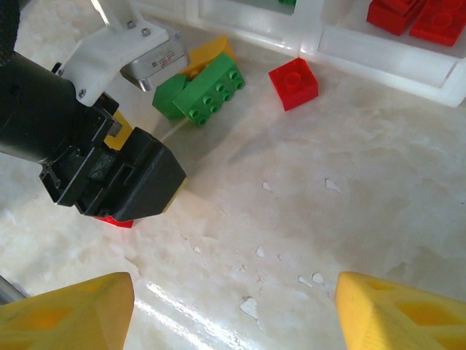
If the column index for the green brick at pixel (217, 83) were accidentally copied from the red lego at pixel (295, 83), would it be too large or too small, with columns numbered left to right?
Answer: too large
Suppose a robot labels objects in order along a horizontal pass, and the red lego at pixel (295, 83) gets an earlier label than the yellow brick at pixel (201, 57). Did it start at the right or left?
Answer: right
